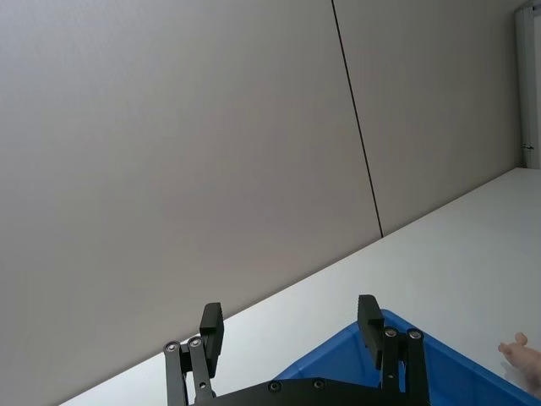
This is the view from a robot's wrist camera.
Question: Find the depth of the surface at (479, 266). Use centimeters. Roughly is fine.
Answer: Roughly 52 centimeters

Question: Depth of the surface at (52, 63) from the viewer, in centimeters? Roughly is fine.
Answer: Roughly 43 centimeters

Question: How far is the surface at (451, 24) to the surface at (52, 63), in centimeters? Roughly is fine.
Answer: Roughly 71 centimeters

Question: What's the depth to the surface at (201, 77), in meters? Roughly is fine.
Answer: Roughly 0.51 meters

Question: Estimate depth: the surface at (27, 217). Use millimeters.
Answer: Roughly 452 millimeters

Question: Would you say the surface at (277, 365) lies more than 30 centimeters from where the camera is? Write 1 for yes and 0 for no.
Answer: 1

